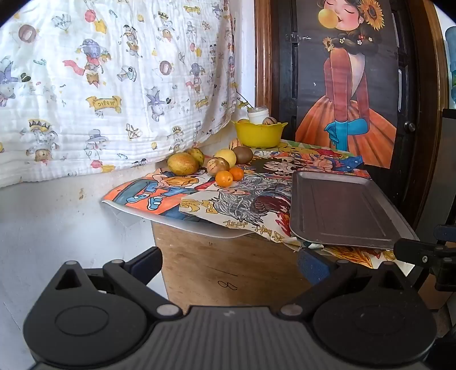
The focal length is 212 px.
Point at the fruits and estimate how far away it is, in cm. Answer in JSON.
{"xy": [210, 165], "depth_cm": 44.8}
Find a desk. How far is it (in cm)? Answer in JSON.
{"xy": [216, 265], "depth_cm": 45.6}
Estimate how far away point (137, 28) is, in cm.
28.2
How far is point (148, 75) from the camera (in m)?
0.34
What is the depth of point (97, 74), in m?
0.25
